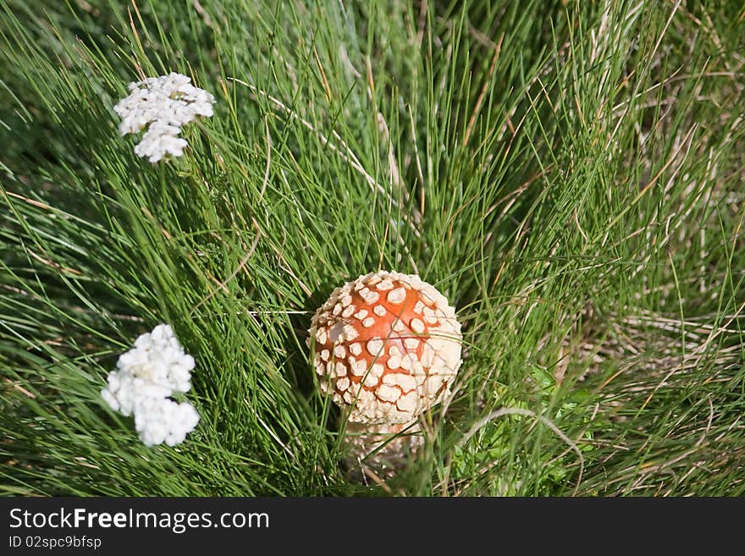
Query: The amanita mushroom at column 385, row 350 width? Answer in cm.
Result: 7
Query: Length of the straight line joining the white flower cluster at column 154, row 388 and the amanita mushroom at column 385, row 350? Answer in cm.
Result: 10
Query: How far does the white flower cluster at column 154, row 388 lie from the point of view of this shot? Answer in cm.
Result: 39
